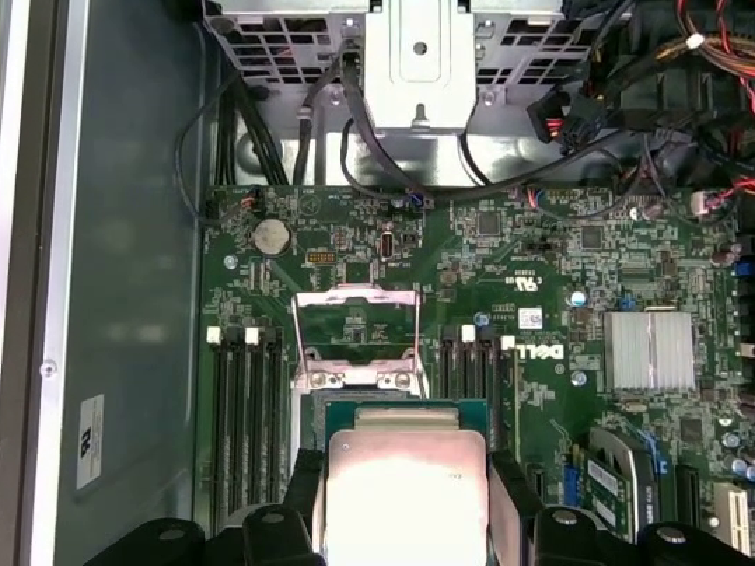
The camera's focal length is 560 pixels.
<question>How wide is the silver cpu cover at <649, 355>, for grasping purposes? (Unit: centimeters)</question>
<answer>Maybe 4.5 centimeters.</answer>
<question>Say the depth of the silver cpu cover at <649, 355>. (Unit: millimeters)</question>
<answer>About 295 millimeters from the camera.</answer>
